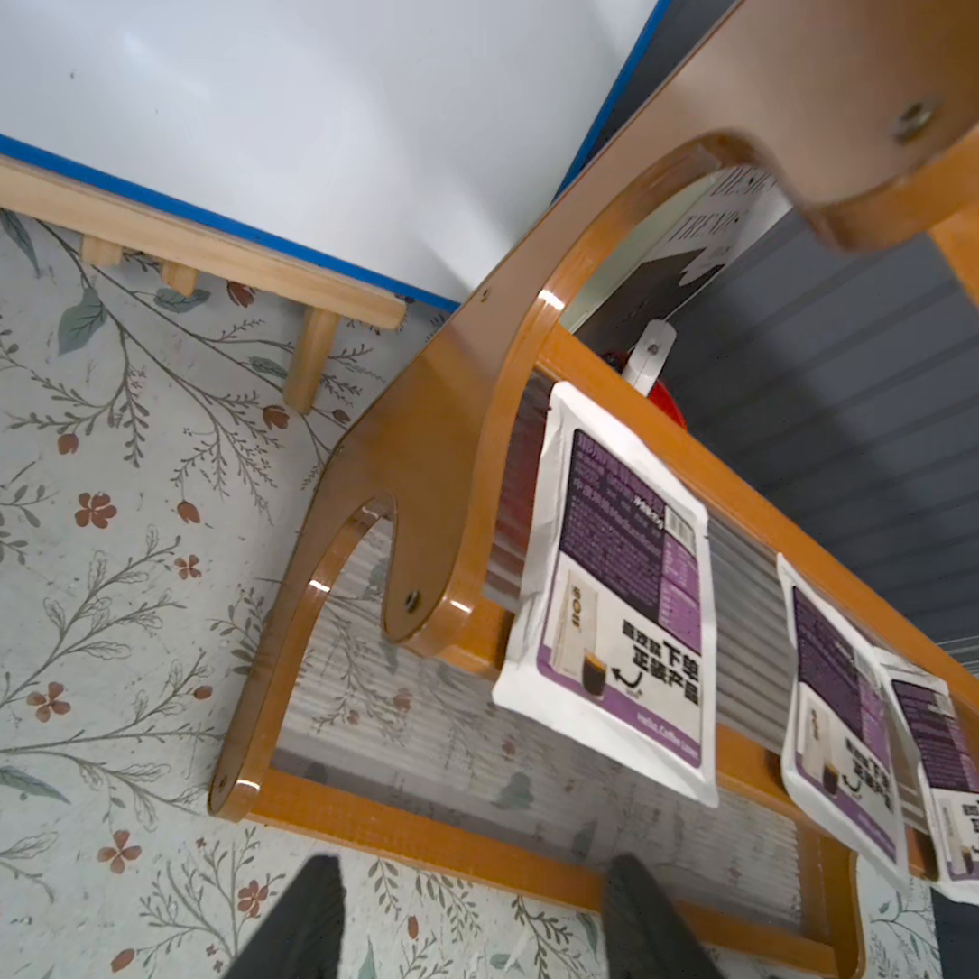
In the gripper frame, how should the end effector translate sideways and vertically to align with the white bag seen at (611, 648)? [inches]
1.8 right, then 1.3 down
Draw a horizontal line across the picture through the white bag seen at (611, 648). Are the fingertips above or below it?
below
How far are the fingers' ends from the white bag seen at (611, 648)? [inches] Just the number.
4.6
